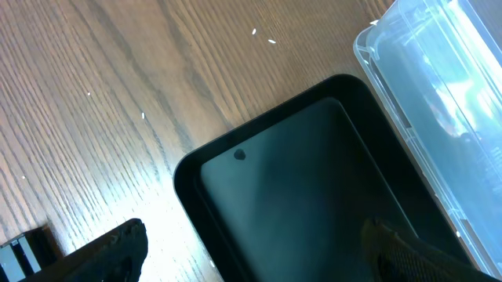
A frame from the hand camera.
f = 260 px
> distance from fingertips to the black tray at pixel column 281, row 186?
16.0 centimetres away.
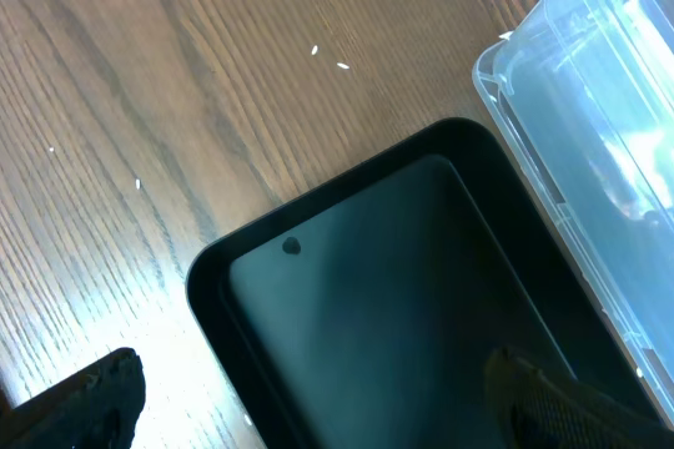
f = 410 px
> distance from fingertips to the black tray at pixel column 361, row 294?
16.1 centimetres away.
